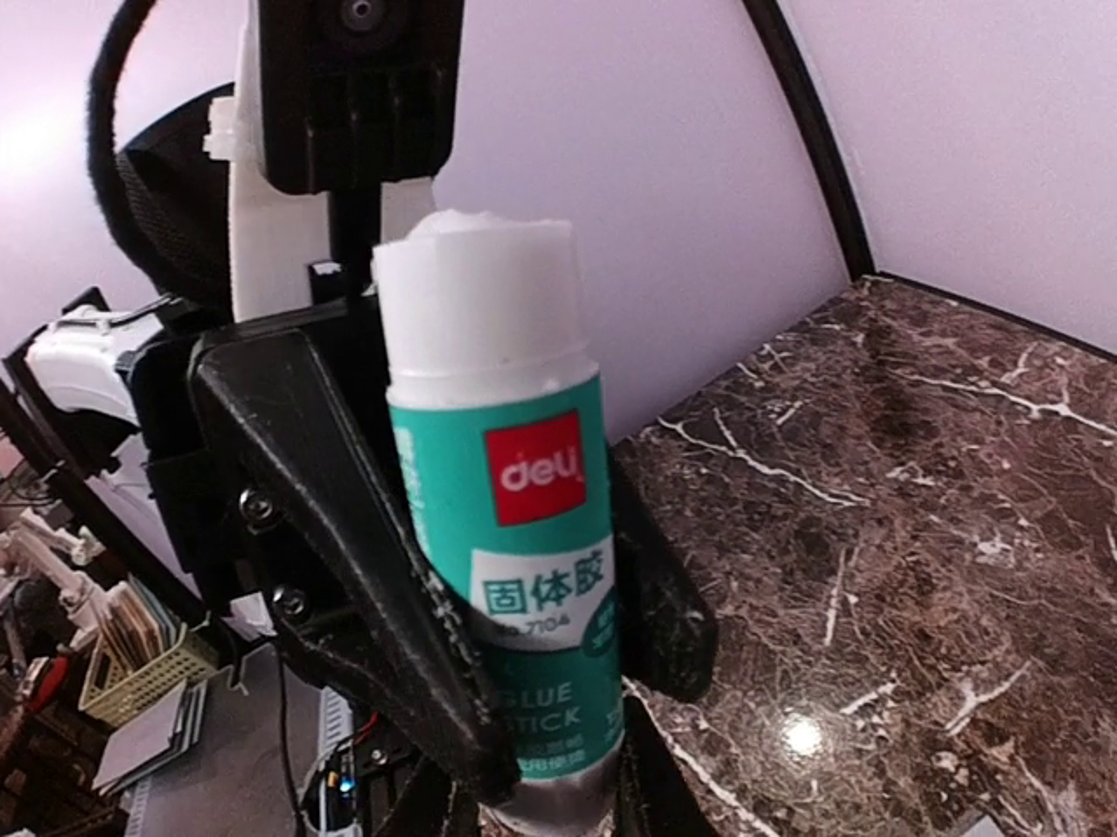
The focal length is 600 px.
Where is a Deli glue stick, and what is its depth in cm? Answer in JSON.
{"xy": [494, 393], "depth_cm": 5.7}
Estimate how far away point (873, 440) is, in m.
0.481
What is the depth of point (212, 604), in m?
0.119
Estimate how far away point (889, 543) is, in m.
0.396
